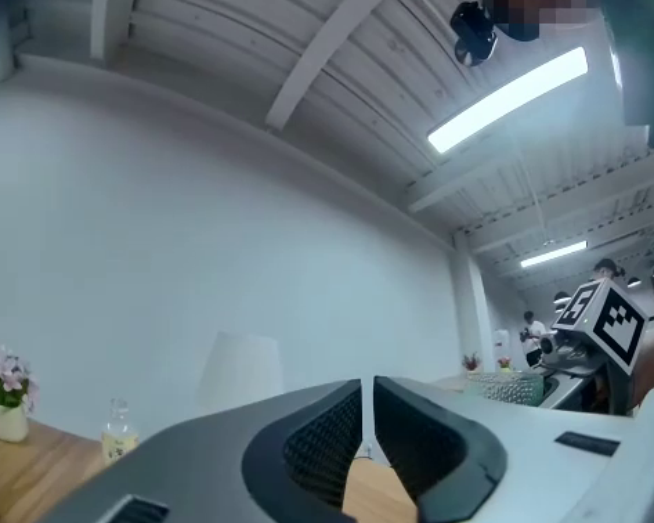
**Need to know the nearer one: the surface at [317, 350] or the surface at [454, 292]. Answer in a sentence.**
The surface at [317, 350] is the nearer one.

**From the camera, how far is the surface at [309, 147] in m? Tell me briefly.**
About 1.63 meters from the camera.

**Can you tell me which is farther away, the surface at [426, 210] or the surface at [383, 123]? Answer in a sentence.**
The surface at [426, 210] lies farther out.

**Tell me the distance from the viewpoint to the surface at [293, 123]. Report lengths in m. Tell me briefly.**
Depth: 1.61 meters.

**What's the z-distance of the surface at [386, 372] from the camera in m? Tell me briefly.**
Looks like 1.50 meters.

